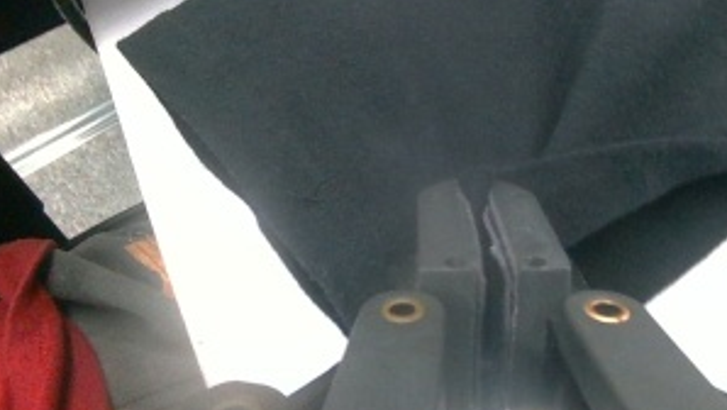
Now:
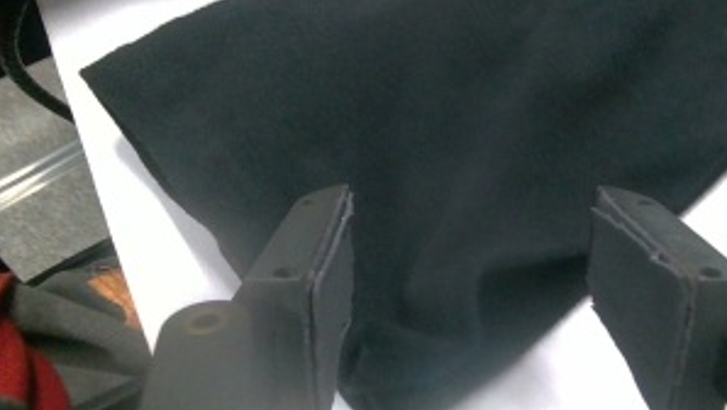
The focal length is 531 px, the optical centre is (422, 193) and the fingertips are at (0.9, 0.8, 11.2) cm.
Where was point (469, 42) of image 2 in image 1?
[542, 9]
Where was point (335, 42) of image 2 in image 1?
[401, 10]
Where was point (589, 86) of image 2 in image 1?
[672, 40]
